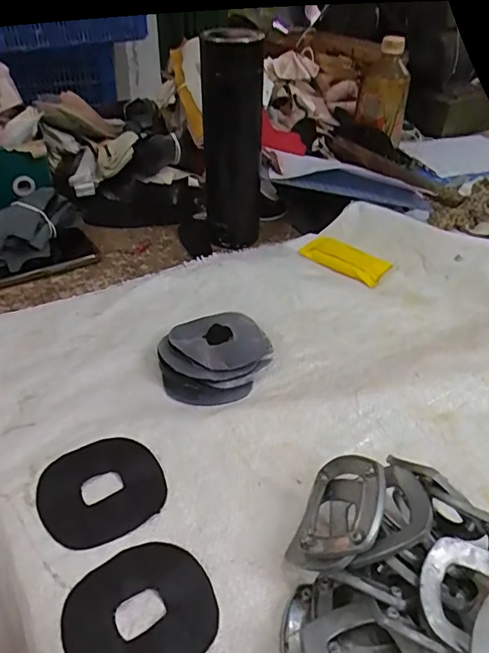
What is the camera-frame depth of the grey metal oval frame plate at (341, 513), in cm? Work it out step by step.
Edges: (364, 456), (319, 571)
True span parallel to the image plane: about 7.4 cm
Span in the image = sqrt((364 - 319)^2 + (571 - 456)^2) = 123 px
Focal length: about 510 px
Depth = focal length * true span / span in the image = 510 * 7.4 / 123 = 30.7 cm
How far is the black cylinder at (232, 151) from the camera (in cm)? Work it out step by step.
Edges: (232, 27), (232, 249)
True span parallel to the image plane: about 25.3 cm
Span in the image = 249 - 27 = 222 px
Depth = focal length * true span / span in the image = 510 * 25.3 / 222 = 58.1 cm
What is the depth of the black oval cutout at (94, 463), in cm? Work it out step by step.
Edges: (40, 520), (160, 465)
True span parallel to the image plane: about 9.0 cm
Span in the image = sqrt((160 - 40)^2 + (520 - 465)^2) = 132 px
Depth = focal length * true span / span in the image = 510 * 9.0 / 132 = 34.8 cm
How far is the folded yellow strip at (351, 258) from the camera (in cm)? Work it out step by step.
Edges: (308, 242), (382, 276)
True span parallel to the image plane: about 9.3 cm
Span in the image = sqrt((382 - 308)^2 + (276 - 242)^2) = 81 px
Depth = focal length * true span / span in the image = 510 * 9.3 / 81 = 58.6 cm
